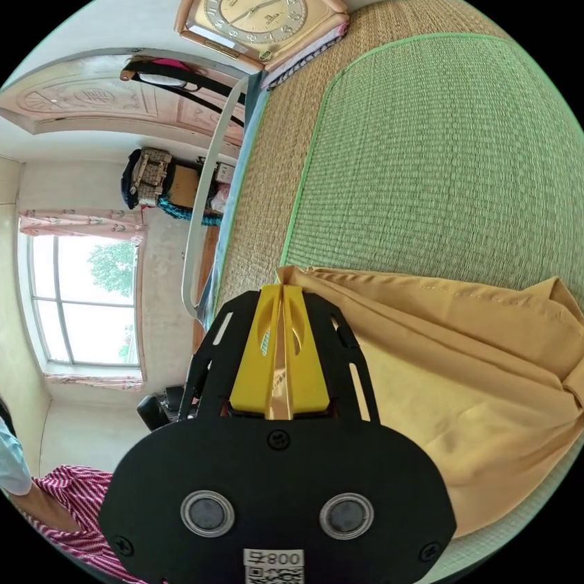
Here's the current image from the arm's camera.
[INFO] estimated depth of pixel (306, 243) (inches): 11
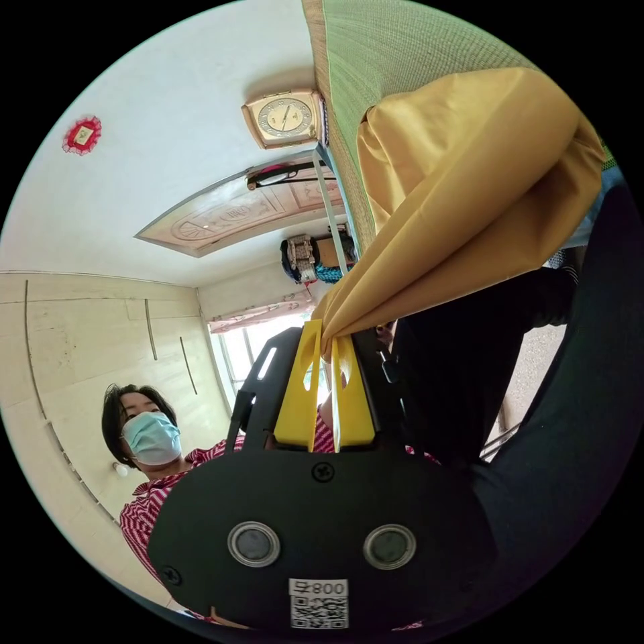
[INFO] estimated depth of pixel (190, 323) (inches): 127
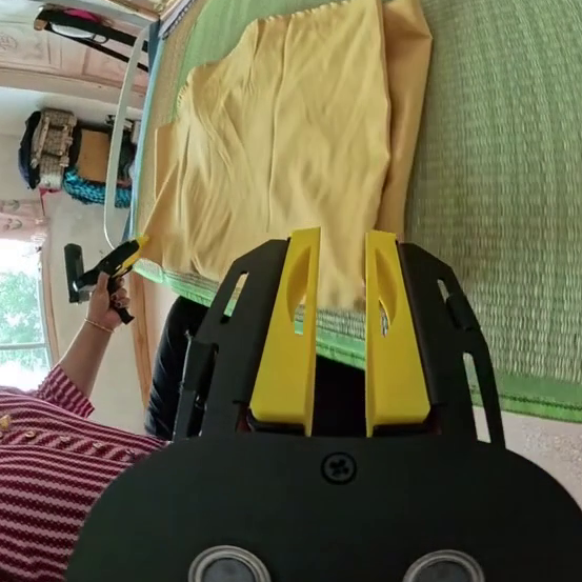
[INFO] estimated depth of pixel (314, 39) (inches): 11
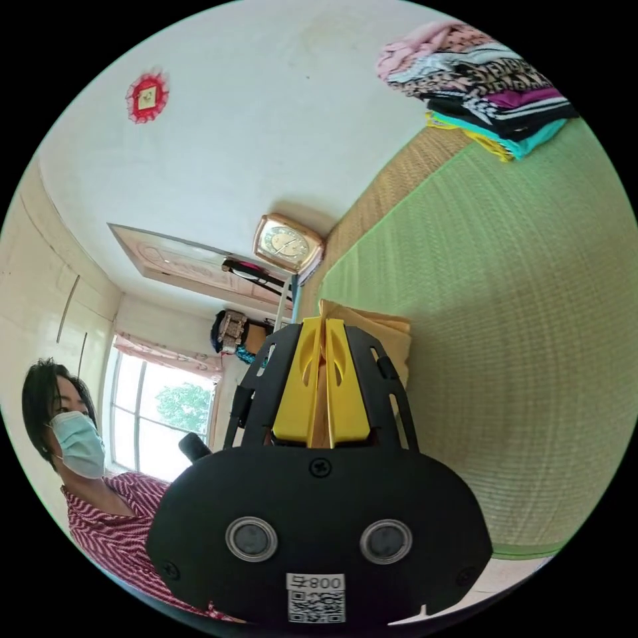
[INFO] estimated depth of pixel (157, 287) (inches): 84
